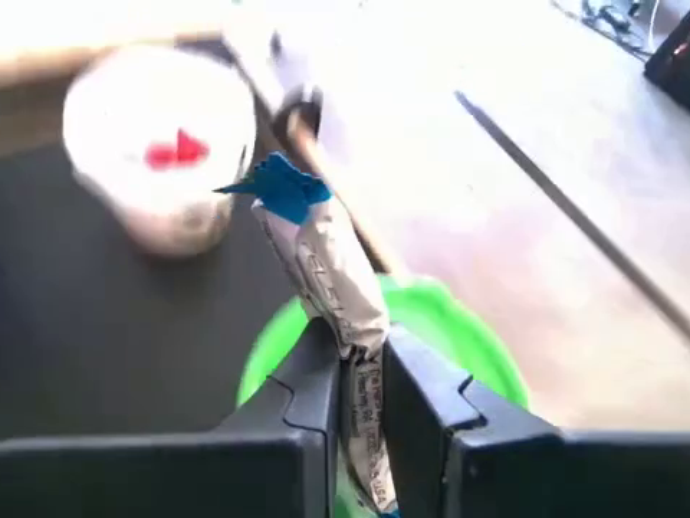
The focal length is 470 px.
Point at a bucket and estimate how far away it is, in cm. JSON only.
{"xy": [160, 130], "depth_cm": 39.1}
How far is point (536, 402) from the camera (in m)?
1.356
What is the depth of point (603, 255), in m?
1.699
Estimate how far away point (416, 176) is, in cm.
177.6
